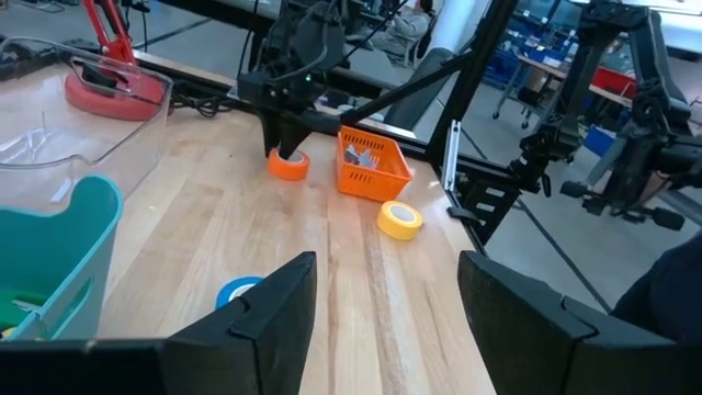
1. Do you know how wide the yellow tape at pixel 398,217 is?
~5.7 cm.
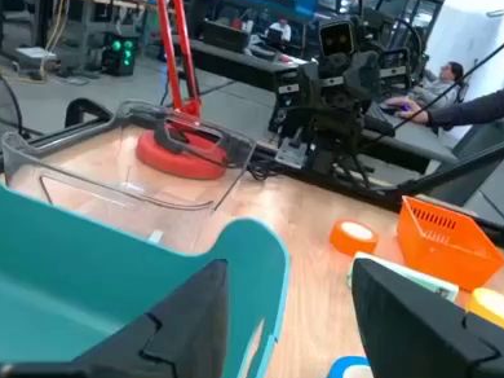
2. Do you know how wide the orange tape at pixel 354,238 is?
~5.8 cm.
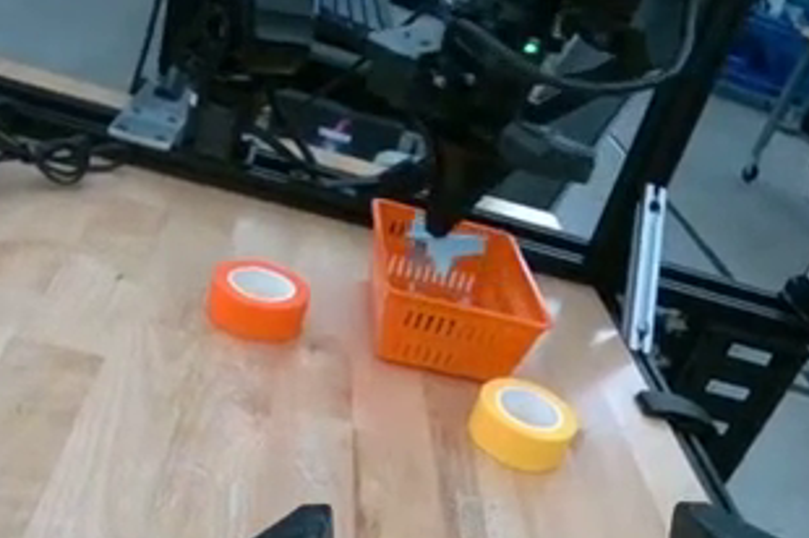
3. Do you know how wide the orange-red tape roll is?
~6.0 cm.
